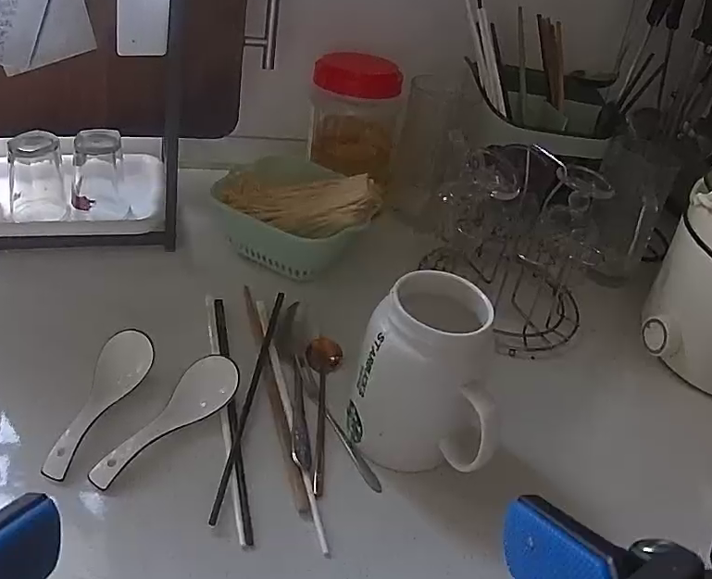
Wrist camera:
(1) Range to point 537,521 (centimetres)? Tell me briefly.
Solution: Looking through the camera, point 537,521 is about 12.5 cm away.
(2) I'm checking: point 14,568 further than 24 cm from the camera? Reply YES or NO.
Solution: NO.
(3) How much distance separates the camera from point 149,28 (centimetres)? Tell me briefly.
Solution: The camera sees point 149,28 at a depth of 53.2 cm.
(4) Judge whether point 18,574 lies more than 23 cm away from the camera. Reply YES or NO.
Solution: NO.
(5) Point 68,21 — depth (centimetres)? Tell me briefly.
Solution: The camera depth at point 68,21 is 52.2 cm.
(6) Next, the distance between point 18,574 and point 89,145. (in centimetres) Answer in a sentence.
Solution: In the real scene, point 18,574 and point 89,145 are separated by 57.8 cm, point to point.
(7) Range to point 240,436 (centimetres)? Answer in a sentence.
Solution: Relative to the camera, point 240,436 sits at a depth of 48.4 cm.
